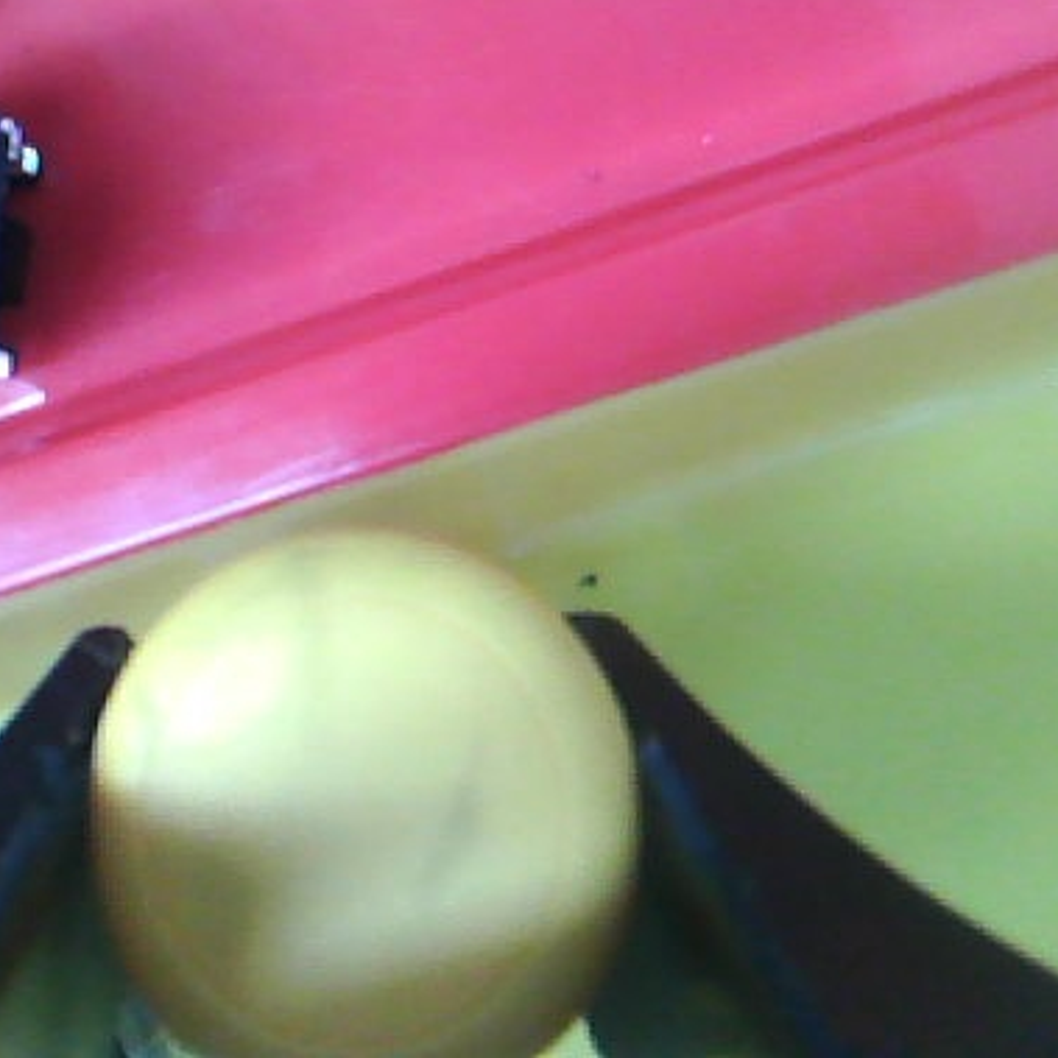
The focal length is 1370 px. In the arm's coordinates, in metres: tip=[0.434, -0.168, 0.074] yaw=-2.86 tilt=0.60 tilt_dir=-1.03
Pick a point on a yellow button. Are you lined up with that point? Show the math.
Yellow button: pixel (364, 822)
Where the gripper would land, going straight down: (375, 732)
Gap right in the image ≈ 0.004 m
Gap up in the image ≈ -0.003 m
Image right, in the arm's axes = (cos(yaw), sin(yaw)) = (cos(-2.86), sin(-2.86)) = (-0.961, -0.278)
Image up, in the arm's axes = (-sin(yaw), cos(yaw)) = (0.278, -0.961)
Move = gap right × image right + gap up × image up = 0.004 × (-0.961, -0.278) + (-0.003) × (0.278, -0.961) = (-0.005, 0.002) m
New position = tip + move = (0.434, -0.168) + (-0.005, 0.002) = (0.429, -0.166) m
Length of the move = √((-0.005)² + 0.002²) = 0.005 m
Lined up (within 0.02 m)? 0.005 < 0.02, so yes
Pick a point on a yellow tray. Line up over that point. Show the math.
Yellow tray: pixel (911, 554)
Where the gripper would land, going straight down: (375, 732)
Gap right in the image ≈ 0.056 m
Gap up in the image ≈ 0.017 m
Image right, in the arm's axes = (cos(yaw), sin(yaw)) = (cos(-2.86), sin(-2.86)) = (-0.961, -0.278)
Image up, in the arm's axes = (-sin(yaw), cos(yaw)) = (0.278, -0.961)
Move = gap right × image right + gap up × image up = 0.056 × (-0.961, -0.278) + 0.017 × (0.278, -0.961) = (-0.049, -0.032) m
New position = tip + move = (0.434, -0.168) + (-0.049, -0.032) = (0.385, -0.200) m
Length of the move = √((-0.049)² + (-0.032)²) = 0.059 m
Lined up before moving (within 0.02 m)? 0.059 ≥ 0.02, so no
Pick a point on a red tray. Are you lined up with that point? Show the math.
Red tray: pixel (570, 26)
Where the gripper would land, going straight down: (375, 732)
Gap right in the image ≈ 0.020 m
Gap up in the image ≈ 0.087 m
Image right, in the arm's axes = (cos(yaw), sin(yaw)) = (cos(-2.86), sin(-2.86)) = (-0.961, -0.278)
Image up, in the arm's axes = (-sin(yaw), cos(yaw)) = (0.278, -0.961)
Move = gap right × image right + gap up × image up = 0.020 × (-0.961, -0.278) + 0.087 × (0.278, -0.961) = (0.005, -0.089) m
New position = tip + move = (0.434, -0.168) + (0.005, -0.089) = (0.439, -0.257) m
Length of the move = √(0.005² + (-0.089)²) = 0.089 m
Lined up (within 0.02 m)? 0.089 ≥ 0.02, so no
